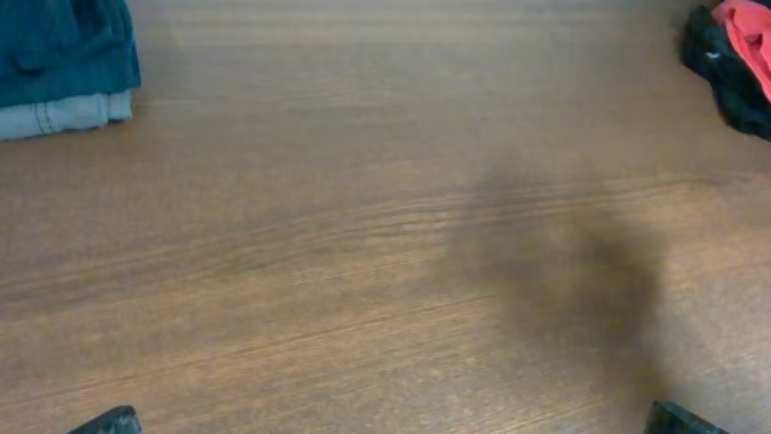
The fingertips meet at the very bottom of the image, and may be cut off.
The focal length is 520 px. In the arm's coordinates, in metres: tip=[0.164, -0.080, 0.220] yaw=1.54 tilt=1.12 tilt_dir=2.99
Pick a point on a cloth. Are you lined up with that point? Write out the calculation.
Cloth: at (11, 35)
Where the gripper would land if lowered straight down: below the picture
Error right in the picture ~ -0.252 m
Error up in the picture ~ 0.325 m
Picture right, in the arm's axes = (cos(yaw), sin(yaw)) = (cos(1.54), sin(1.54)) = (0.031, 1.000)
Picture up, in the arm's axes = (-sin(yaw), cos(yaw)) = (-1.000, 0.031)
Move = error right * picture right + error up * picture up = -0.252 * (0.031, 1.000) + 0.325 * (-1.000, 0.031) = (-0.333, -0.242) m
Target = tip + move = (0.164, -0.080) + (-0.333, -0.242) = (-0.169, -0.322) m
Length of the move = sqrt((-0.333)**2 + (-0.242)**2) = 0.412 m
Lined up (within 0.02 m)? 0.412 >= 0.02, so no
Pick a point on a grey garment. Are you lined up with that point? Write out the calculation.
Grey garment: at (75, 113)
Where the gripper would land if lowered straight down: below the picture
Error right in the picture ~ -0.207 m
Error up in the picture ~ 0.298 m
Picture right, in the arm's axes = (cos(yaw), sin(yaw)) = (cos(1.54), sin(1.54)) = (0.031, 1.000)
Picture up, in the arm's axes = (-sin(yaw), cos(yaw)) = (-1.000, 0.031)
Move = error right * picture right + error up * picture up = -0.207 * (0.031, 1.000) + 0.298 * (-1.000, 0.031) = (-0.304, -0.198) m
Target = tip + move = (0.164, -0.080) + (-0.304, -0.198) = (-0.140, -0.278) m
Length of the move = sqrt((-0.304)**2 + (-0.198)**2) = 0.363 m
Lined up (within 0.02 m)? 0.363 >= 0.02, so no
